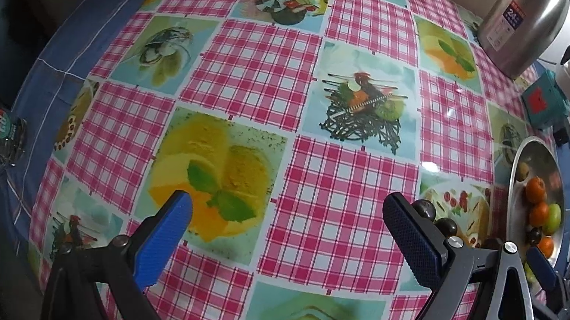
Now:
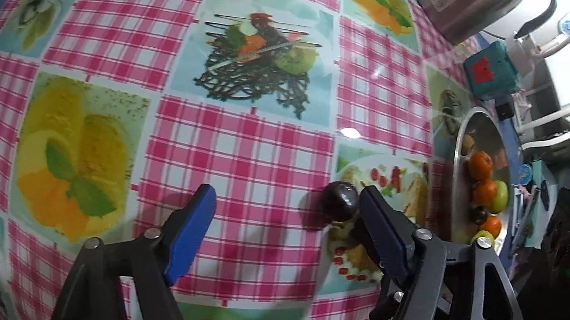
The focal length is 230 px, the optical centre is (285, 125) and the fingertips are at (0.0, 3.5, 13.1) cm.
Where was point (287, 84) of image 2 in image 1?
[385, 128]
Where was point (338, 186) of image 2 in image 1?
[419, 203]
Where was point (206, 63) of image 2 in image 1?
[328, 113]
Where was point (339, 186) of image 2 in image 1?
[420, 203]
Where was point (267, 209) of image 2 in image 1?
[371, 219]
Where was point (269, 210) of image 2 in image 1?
[372, 220]
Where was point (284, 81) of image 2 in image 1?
[383, 126]
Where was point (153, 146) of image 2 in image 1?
[290, 172]
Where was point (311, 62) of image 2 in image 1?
[400, 111]
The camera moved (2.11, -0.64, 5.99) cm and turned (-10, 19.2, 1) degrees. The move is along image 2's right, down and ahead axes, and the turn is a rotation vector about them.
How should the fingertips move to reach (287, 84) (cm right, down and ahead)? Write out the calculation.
In image 1: (385, 128)
Lens distortion: too large to triangulate
Depth ≈ 15.9 cm
Right of the camera = (x - centre x) · depth / focal length = (287 - 285) · 15.9 / 230 = 0.1 cm
Down from the camera = (y - centre y) · depth / focal length = (84 - 125) · 15.9 / 230 = -2.8 cm
Offset = (right, down, depth) - fingertips = (0.1, -2.8, 15.9) - (0.0, 3.5, 13.1) = (0.1, -6.3, 2.8) cm
Between the fingers? no
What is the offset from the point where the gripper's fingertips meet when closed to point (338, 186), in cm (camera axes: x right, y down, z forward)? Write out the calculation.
In image 1: (419, 203)
Lens distortion: too large to triangulate
Depth ≈ 13.5 cm
Right of the camera ≈ 3.2 cm
Down from the camera ≈ 3.8 cm
Offset = (right, down, depth) - fingertips = (3.2, 3.8, 13.5) - (0.0, 3.5, 13.1) = (3.2, 0.3, 0.4) cm
Between the fingers? maybe
